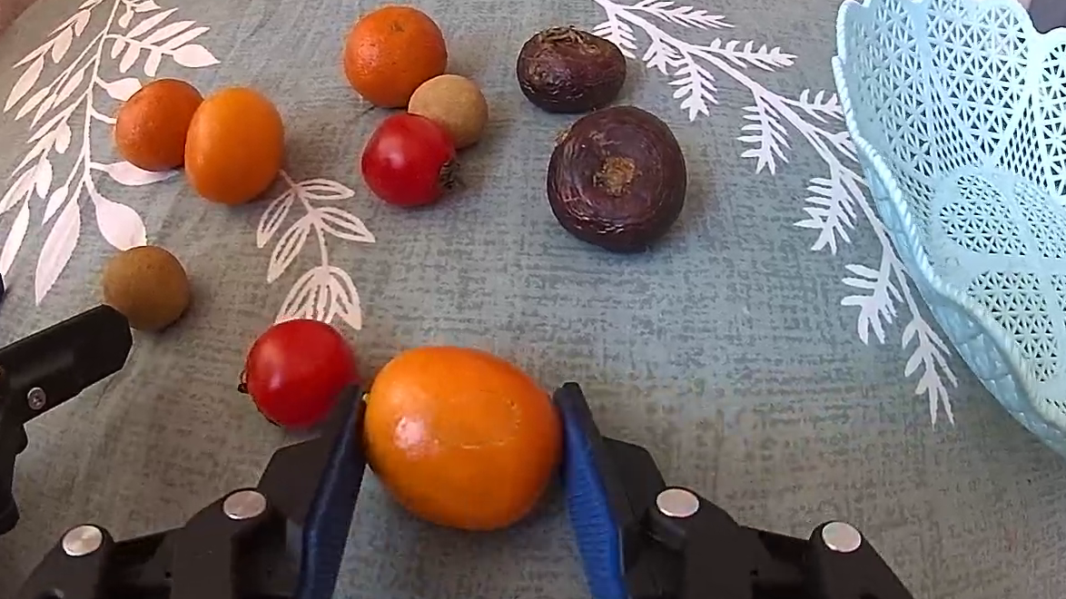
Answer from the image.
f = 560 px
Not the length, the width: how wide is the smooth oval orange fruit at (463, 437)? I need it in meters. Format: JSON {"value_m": 0.04}
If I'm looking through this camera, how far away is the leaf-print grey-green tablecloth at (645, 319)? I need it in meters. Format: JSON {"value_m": 0.14}
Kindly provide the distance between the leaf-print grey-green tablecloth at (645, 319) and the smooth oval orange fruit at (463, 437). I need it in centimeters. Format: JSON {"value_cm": 7}
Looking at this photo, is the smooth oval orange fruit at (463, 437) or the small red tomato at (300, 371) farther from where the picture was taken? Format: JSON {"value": "small red tomato"}
